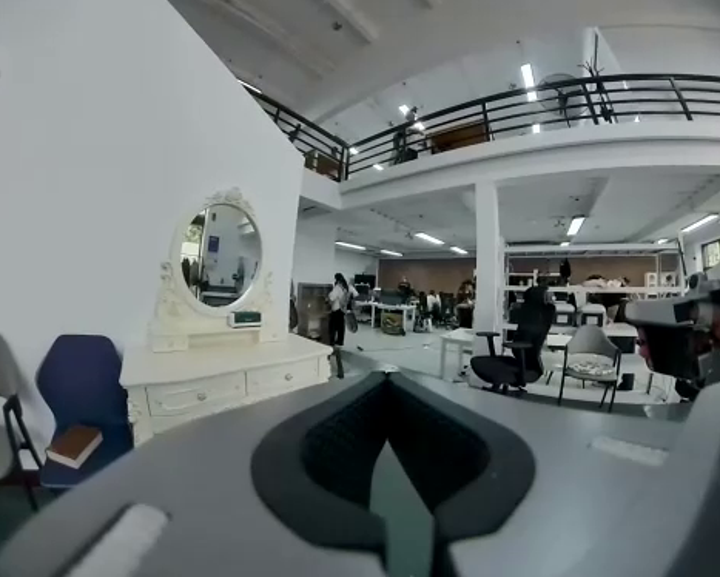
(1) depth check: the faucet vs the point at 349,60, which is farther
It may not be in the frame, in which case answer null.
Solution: null
